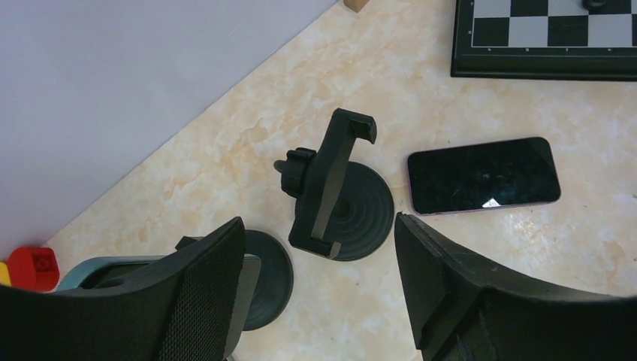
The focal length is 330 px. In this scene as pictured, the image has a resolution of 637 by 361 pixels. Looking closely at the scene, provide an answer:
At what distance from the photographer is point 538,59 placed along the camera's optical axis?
1.079 ft

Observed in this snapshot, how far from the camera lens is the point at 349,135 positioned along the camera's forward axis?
0.172 metres

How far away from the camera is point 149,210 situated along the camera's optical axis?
1.420 feet

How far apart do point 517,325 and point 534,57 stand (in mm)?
357

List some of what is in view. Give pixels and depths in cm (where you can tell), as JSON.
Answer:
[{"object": "empty stand", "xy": [342, 184]}, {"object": "phone", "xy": [484, 174], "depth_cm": 34.2}]

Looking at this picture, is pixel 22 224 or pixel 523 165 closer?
pixel 523 165

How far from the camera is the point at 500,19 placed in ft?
1.125

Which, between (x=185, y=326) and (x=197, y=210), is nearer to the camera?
(x=185, y=326)

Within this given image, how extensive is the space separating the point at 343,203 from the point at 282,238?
0.291 feet

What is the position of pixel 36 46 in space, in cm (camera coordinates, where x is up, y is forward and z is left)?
(11.4, 27.2, 24.3)

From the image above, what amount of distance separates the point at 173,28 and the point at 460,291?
0.365m

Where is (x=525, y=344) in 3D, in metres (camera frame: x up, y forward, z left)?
(-0.031, 0.060, -0.038)

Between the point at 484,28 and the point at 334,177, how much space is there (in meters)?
0.291

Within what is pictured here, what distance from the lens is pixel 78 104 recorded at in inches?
13.13

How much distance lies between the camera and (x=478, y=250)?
334 mm

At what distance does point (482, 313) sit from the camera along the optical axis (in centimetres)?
7.3

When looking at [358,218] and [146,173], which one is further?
[146,173]

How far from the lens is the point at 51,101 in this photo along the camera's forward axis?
315 mm
